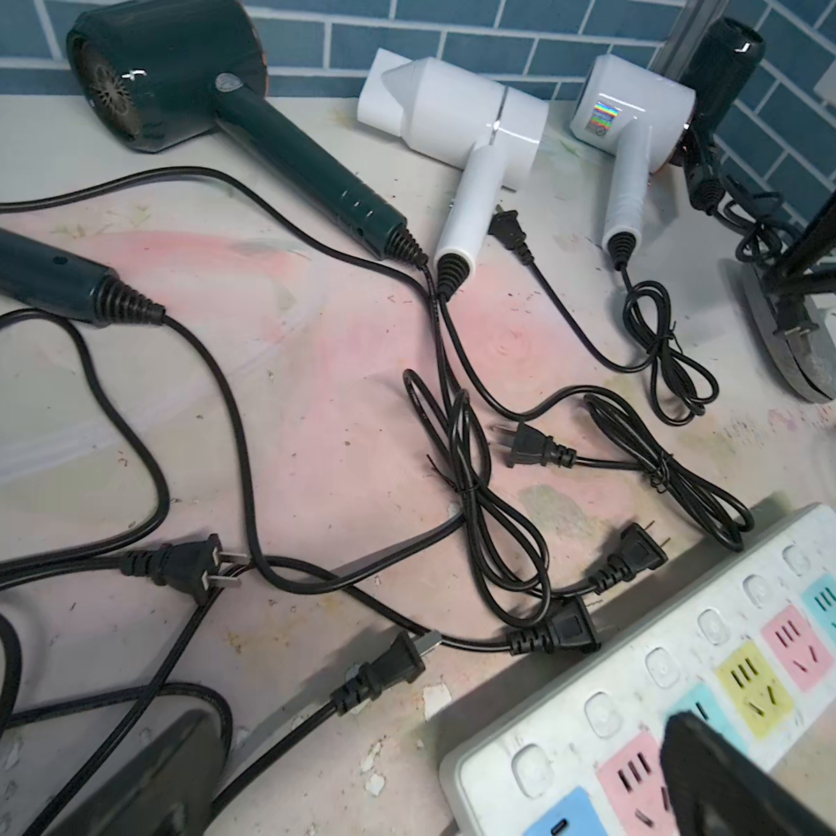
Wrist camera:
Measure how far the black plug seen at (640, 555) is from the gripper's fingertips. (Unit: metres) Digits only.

0.210

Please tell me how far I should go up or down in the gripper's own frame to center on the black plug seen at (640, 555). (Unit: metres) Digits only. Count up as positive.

-0.086

